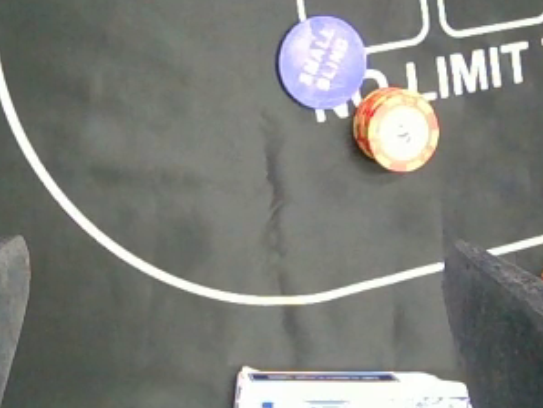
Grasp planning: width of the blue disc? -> approx. 4.6 cm
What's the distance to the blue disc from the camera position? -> approx. 36.7 cm
